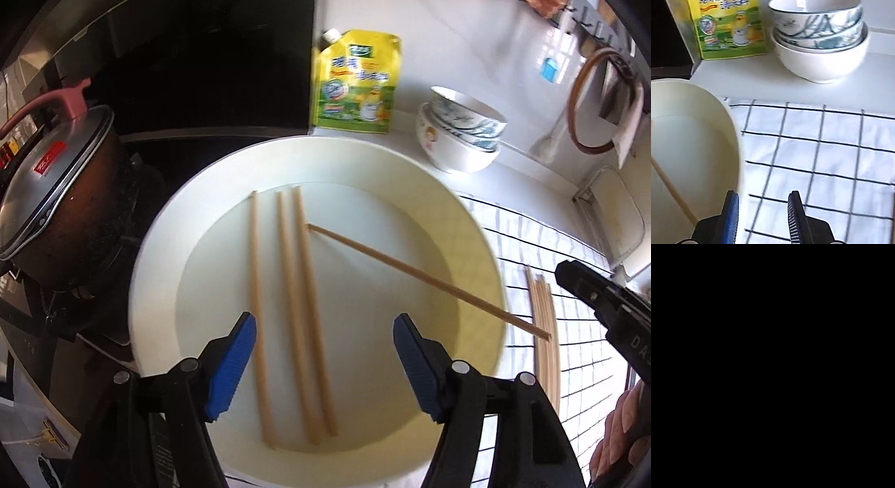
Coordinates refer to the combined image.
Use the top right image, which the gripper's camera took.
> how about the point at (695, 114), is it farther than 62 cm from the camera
No
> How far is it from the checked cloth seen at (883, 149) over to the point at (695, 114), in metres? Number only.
0.229
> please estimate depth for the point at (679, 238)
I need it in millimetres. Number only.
214
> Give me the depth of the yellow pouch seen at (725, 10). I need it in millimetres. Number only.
392
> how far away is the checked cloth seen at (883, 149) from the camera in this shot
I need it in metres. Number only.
0.265
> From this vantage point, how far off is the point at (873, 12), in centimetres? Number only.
35.1
